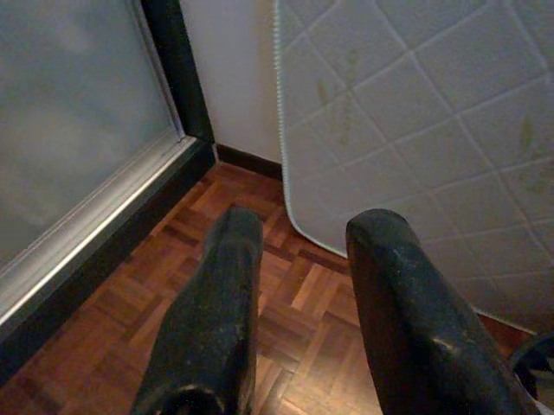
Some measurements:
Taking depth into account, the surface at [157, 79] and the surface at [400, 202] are 63.7 cm apart.
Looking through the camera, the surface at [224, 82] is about 81.2 cm away.
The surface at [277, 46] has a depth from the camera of 51.4 cm.
